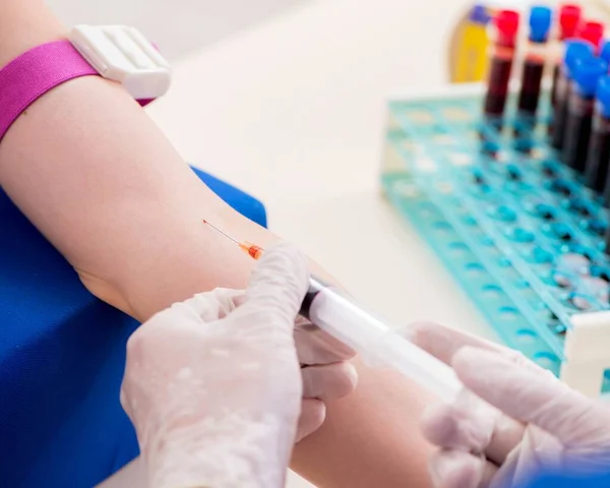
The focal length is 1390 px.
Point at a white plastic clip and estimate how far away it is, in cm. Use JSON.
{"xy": [124, 58], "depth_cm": 68.2}
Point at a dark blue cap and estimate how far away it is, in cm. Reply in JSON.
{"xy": [589, 74], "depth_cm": 81.2}
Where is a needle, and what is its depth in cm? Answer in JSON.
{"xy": [241, 244], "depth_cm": 58.3}
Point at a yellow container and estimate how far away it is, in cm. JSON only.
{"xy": [471, 48], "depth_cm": 99.3}
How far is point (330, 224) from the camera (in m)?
0.89
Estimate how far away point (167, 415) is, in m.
0.52
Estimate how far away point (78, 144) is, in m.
0.64
